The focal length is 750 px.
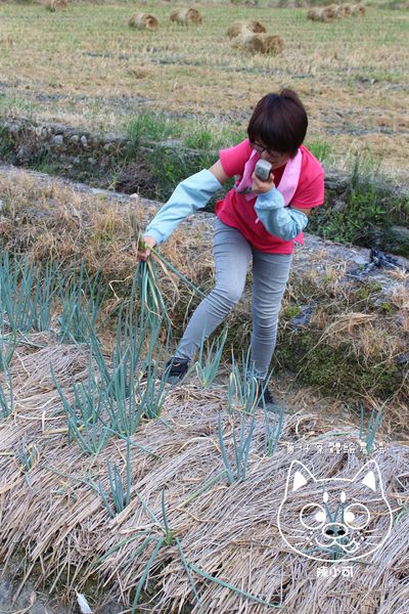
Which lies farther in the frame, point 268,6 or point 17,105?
point 268,6

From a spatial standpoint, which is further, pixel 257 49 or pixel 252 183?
pixel 257 49

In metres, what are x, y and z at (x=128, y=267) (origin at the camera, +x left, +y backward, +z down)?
(0.42, -4.10, -0.22)

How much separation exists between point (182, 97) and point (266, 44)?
4.62 meters

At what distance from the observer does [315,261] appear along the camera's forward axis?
4.02m

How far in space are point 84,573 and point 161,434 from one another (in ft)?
1.81

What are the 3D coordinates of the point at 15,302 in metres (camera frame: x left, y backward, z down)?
(0.76, -3.02, -0.02)

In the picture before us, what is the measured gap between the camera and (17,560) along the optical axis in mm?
2145

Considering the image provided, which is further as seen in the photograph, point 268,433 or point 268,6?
point 268,6

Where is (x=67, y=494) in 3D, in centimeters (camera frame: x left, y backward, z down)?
(40, -222, 56)

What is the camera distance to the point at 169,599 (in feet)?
6.32

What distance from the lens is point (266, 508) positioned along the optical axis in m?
2.14

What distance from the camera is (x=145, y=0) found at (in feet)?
66.1

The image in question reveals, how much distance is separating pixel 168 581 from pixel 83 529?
32 cm

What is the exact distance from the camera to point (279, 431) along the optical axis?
90.4 inches

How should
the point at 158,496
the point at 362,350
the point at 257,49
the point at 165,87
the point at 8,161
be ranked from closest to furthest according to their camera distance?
the point at 158,496, the point at 362,350, the point at 8,161, the point at 165,87, the point at 257,49

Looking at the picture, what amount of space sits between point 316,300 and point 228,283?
1024mm

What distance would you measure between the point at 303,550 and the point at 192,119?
5.68 m

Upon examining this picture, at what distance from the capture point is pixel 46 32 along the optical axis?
13477mm

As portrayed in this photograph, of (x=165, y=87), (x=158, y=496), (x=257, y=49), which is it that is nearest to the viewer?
(x=158, y=496)

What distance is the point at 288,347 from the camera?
362 centimetres

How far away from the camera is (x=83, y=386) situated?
7.77 ft

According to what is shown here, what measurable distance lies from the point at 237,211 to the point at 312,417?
0.81m
